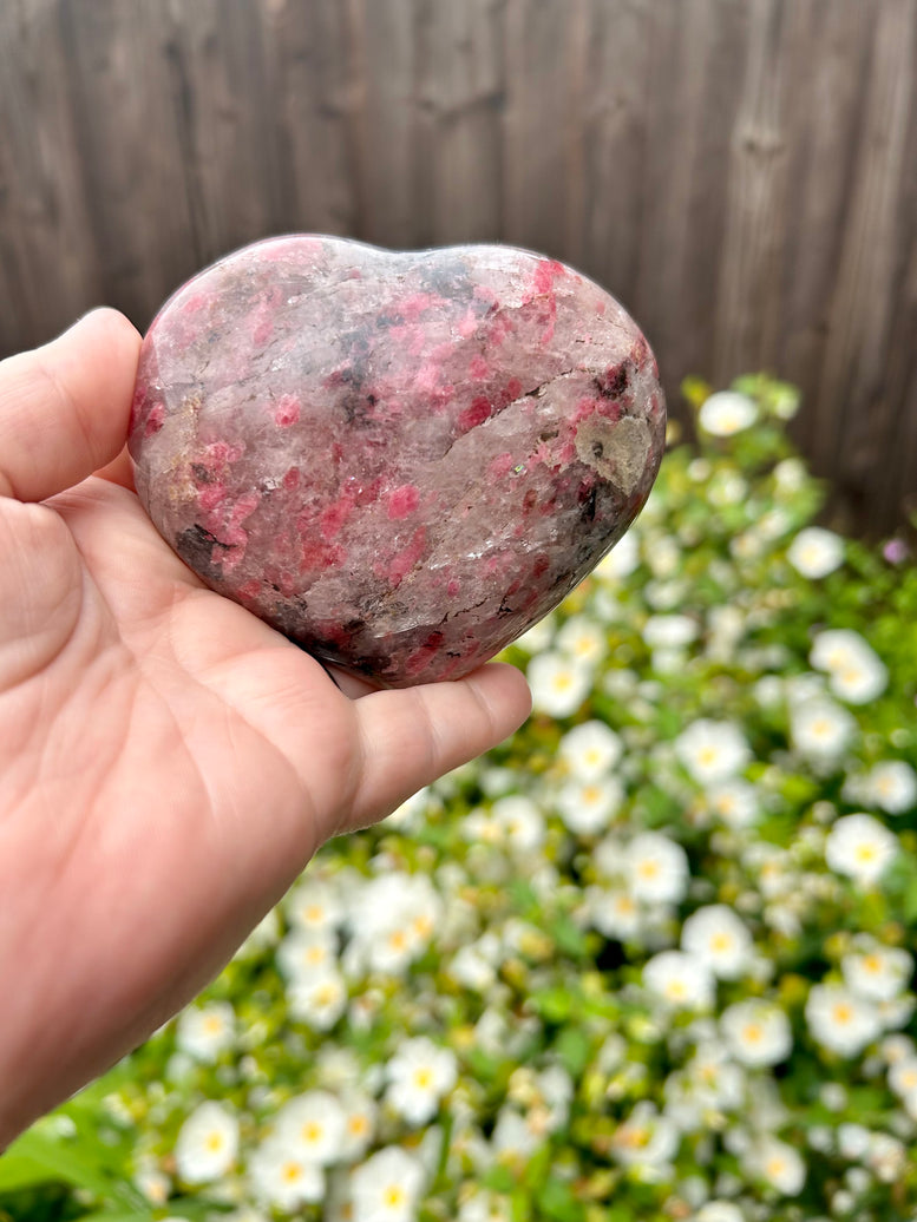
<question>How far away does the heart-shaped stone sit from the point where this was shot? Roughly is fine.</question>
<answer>roughly 230 millimeters</answer>
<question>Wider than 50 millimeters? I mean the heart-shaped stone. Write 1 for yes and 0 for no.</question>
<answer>1</answer>
